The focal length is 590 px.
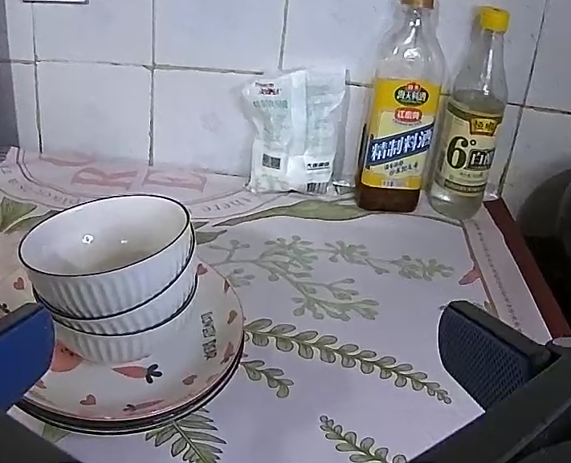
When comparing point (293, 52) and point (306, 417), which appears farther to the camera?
point (293, 52)

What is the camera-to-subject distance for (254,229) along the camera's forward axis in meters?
0.63

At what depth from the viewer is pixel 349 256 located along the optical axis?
0.61 meters

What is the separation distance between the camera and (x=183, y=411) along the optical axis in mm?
385

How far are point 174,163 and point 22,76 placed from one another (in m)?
0.22

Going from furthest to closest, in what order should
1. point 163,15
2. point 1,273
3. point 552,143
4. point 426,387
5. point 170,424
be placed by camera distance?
point 552,143 → point 163,15 → point 1,273 → point 426,387 → point 170,424

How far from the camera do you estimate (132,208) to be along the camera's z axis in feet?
1.45

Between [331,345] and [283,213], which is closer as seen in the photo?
[331,345]

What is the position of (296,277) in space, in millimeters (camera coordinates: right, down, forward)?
(11, 43, 568)

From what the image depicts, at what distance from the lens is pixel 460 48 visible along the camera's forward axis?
649 millimetres

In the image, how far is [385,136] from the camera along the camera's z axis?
644 millimetres

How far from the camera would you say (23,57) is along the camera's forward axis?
2.135ft

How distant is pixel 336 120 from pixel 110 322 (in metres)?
0.39

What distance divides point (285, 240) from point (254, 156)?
121mm

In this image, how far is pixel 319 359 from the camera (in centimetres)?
47.7

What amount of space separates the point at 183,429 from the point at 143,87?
0.43 m

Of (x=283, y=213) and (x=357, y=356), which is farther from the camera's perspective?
(x=283, y=213)

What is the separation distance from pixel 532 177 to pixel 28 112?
65.1cm

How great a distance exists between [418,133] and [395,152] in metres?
0.03

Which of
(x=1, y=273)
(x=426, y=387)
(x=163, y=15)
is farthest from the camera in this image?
(x=163, y=15)

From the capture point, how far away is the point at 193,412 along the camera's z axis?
16.33 inches

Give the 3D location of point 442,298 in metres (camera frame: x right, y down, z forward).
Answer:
(0.152, 0.066, 0.564)

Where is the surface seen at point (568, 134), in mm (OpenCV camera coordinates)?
(367, -117, 706)
